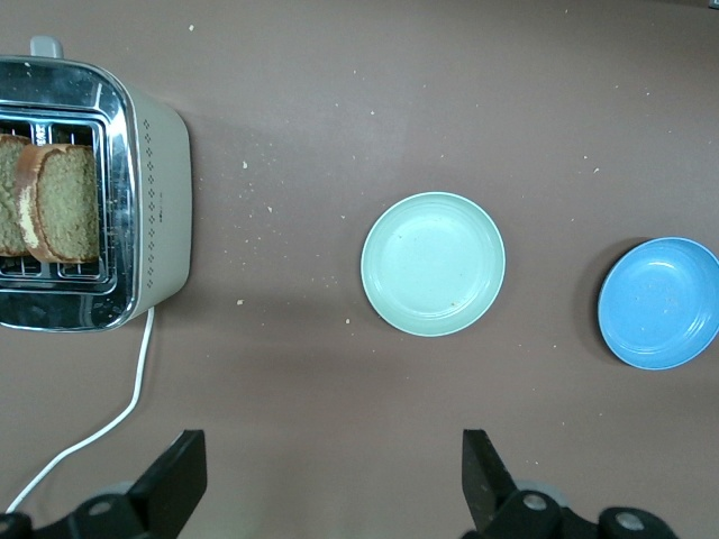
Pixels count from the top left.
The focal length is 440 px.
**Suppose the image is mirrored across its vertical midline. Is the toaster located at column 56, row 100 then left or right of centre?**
right

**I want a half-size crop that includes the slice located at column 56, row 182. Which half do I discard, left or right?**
right

